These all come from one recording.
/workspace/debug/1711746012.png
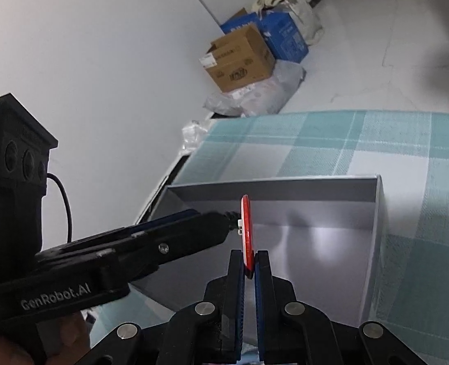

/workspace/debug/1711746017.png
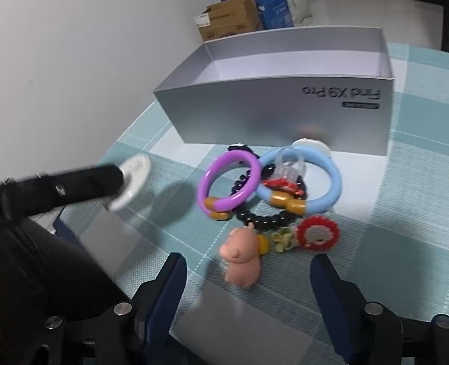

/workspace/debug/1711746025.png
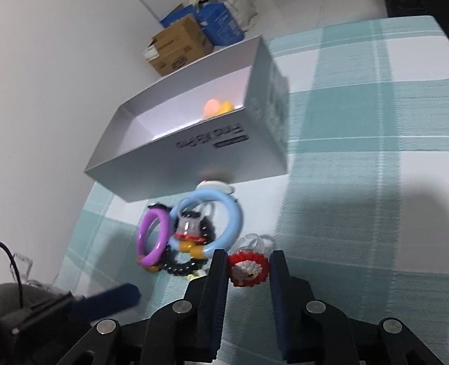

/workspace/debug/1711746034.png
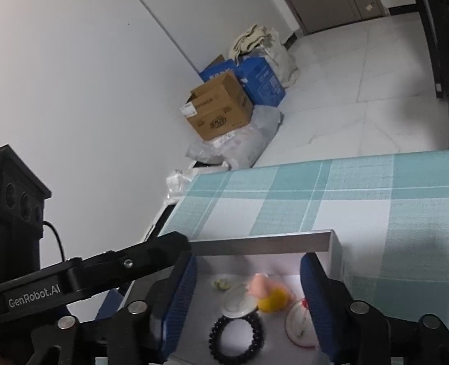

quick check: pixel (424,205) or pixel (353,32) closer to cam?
Pixel (424,205).
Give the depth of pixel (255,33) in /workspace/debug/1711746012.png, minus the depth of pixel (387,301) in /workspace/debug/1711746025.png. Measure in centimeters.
87.4 centimeters.
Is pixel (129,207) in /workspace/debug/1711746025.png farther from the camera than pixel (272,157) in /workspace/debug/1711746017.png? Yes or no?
Yes.
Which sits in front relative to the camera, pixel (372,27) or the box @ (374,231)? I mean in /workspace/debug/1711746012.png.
The box @ (374,231).
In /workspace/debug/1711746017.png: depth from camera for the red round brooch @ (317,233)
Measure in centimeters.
Around 12.1 centimeters.
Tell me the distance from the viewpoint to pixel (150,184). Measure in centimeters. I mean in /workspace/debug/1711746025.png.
Around 21.5 centimeters.
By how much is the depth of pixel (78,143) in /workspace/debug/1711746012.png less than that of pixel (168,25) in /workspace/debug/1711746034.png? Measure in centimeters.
31.1 centimeters.
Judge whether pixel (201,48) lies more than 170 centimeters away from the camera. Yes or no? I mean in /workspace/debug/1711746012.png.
No.
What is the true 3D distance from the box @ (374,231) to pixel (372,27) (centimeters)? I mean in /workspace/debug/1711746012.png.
Around 153.1 centimeters.
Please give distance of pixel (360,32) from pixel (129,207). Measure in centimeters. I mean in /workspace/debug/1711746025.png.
Around 31.4 centimeters.
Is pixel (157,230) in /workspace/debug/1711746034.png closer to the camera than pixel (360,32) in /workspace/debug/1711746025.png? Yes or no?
No.
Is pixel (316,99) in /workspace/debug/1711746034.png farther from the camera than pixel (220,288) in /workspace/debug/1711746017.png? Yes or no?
Yes.
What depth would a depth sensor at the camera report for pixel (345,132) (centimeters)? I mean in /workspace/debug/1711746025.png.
Around 15.9 centimeters.
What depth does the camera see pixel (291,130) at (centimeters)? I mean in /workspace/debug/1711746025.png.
Around 18.8 centimeters.
